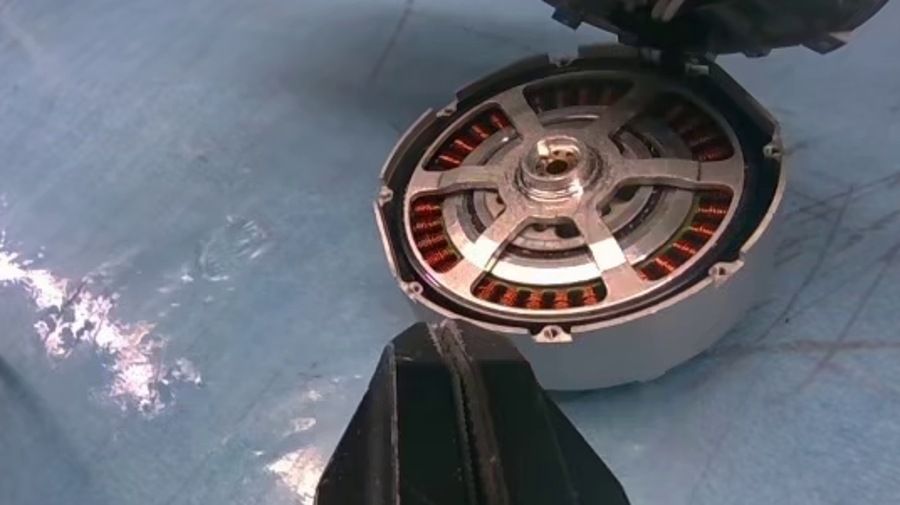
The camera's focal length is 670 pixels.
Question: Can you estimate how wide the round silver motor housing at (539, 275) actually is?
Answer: Around 8.5 cm.

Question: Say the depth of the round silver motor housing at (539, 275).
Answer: Around 14.7 cm.

